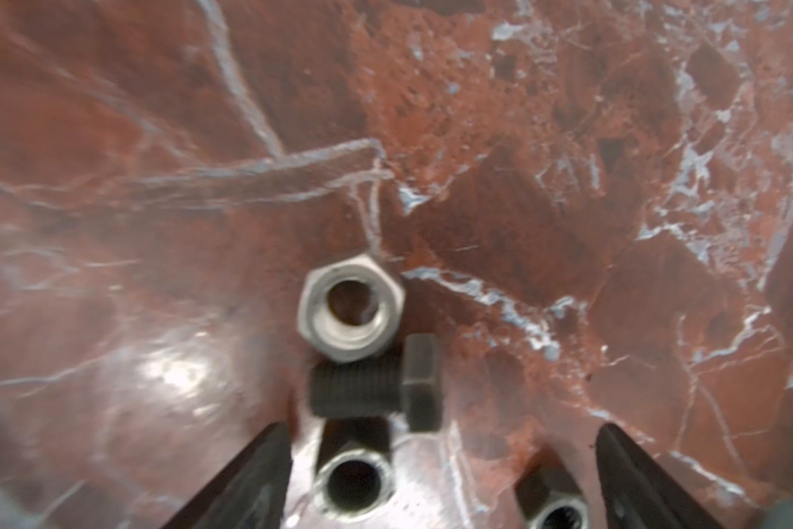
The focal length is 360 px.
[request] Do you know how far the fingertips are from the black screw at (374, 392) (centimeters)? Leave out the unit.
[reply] 2.3
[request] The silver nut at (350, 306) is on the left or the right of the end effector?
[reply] left
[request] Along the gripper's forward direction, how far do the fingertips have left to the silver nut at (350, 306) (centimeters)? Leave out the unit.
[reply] 2.0
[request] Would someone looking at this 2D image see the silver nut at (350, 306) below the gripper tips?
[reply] no
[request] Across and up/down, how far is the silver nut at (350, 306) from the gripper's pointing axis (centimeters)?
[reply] left 2.6, up 2.9
